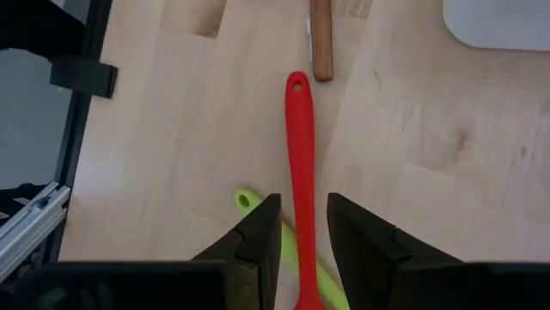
With a gradient filter shading the lower part of the frame, which of the green spoon seen at (x=247, y=202) or the red spatula seen at (x=299, y=147) receives heavier shading?
The green spoon
Treated as a south-up map, would the red spatula seen at (x=299, y=147) lie to the south of the green spoon seen at (x=247, y=202)?
Yes
